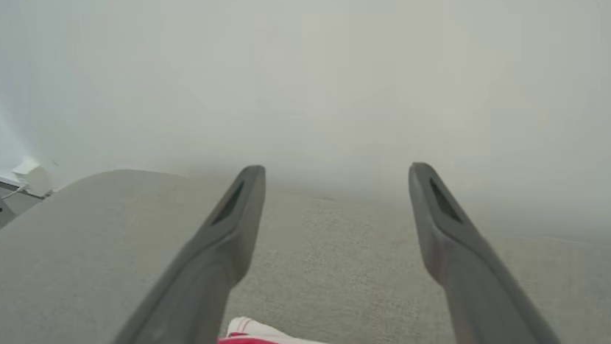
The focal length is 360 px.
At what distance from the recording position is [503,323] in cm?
5.9

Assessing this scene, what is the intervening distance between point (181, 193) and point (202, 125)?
0.593ft

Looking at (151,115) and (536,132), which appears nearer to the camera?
(536,132)

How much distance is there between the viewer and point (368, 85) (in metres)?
0.462

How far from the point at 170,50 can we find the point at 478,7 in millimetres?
453

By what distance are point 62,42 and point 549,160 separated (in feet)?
2.684

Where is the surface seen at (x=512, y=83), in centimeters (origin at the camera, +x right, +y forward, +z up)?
(23.1, 37.7, 10.0)

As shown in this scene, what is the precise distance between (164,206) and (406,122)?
0.332 m

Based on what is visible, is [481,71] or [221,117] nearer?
[481,71]

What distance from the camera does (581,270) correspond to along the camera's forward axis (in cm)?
25.6

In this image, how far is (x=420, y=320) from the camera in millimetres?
256

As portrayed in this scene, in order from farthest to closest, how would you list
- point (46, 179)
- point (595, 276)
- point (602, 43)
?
point (46, 179), point (602, 43), point (595, 276)

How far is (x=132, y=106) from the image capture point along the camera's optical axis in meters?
0.709

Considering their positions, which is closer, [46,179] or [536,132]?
[536,132]

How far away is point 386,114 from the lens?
1.553 ft

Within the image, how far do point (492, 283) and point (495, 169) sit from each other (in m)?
0.434

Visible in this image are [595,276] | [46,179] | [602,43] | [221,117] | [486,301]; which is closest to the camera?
[486,301]

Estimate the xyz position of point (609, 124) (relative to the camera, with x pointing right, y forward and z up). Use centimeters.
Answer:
(33.1, 35.1, 5.2)

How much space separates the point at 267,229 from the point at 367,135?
0.206 metres

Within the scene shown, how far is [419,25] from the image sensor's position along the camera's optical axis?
0.390 metres

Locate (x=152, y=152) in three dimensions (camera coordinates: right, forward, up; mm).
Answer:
(-306, 763, 41)

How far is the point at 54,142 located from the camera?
923 mm

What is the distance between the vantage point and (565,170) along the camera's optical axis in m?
0.402
